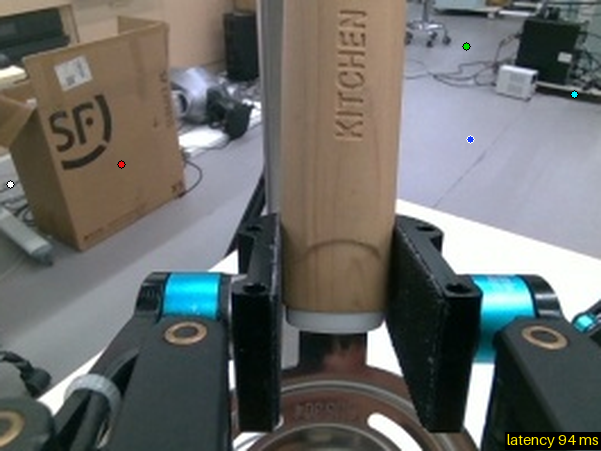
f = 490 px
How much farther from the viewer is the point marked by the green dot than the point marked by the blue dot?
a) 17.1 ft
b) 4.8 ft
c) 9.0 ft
b)
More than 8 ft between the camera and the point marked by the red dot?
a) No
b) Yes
a)
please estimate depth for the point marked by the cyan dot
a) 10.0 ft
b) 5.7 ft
a)
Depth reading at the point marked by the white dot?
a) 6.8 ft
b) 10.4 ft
a)
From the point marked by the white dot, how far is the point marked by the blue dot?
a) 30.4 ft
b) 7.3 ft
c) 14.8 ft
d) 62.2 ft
b)
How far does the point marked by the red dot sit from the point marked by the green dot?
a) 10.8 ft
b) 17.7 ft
a)
